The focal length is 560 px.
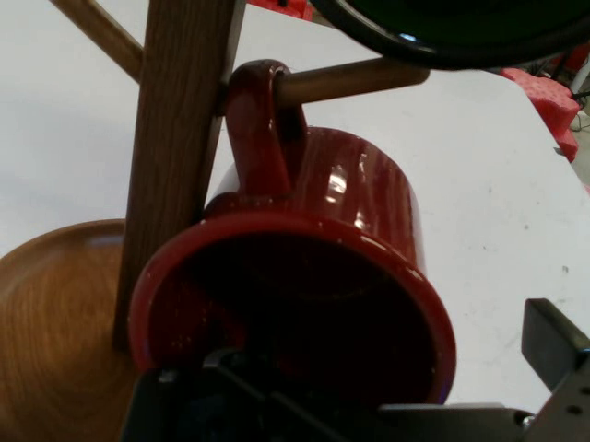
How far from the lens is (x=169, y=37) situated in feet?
0.51

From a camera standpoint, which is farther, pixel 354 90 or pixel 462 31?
pixel 354 90

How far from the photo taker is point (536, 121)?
0.64 m

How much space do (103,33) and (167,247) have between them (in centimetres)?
6.8

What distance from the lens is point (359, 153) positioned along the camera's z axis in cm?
20.0

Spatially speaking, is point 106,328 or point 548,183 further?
point 548,183

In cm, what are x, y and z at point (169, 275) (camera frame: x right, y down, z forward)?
(-4.0, 1.8, 17.7)

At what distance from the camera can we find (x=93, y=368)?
23.3 centimetres

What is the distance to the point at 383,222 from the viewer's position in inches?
6.48

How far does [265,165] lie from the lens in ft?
0.54

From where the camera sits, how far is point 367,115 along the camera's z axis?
54.0 centimetres

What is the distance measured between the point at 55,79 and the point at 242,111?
0.34m

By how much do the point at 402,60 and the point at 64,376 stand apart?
18.6 cm

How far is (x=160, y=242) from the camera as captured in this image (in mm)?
200

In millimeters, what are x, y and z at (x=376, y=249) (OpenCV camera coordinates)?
(22, 8, 150)

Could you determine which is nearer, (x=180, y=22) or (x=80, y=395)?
(x=180, y=22)

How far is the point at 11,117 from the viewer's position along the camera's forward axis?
0.39 metres

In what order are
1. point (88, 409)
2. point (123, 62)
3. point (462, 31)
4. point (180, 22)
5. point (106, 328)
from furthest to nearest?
1. point (106, 328)
2. point (88, 409)
3. point (123, 62)
4. point (180, 22)
5. point (462, 31)

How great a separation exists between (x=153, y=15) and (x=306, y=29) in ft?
1.90

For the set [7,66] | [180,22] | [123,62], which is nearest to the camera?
[180,22]

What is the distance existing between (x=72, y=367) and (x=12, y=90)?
266 millimetres

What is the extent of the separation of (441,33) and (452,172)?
0.39 meters

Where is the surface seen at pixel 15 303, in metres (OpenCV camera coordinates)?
(-0.123, 0.036, 0.247)
